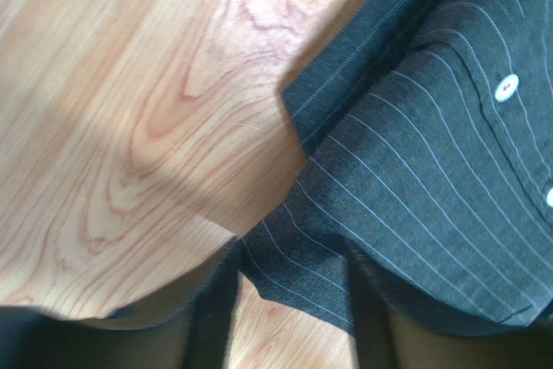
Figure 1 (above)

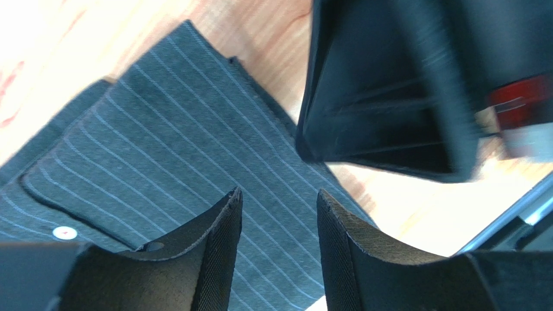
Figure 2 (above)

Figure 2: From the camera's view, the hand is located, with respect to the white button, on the right.
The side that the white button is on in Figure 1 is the right.
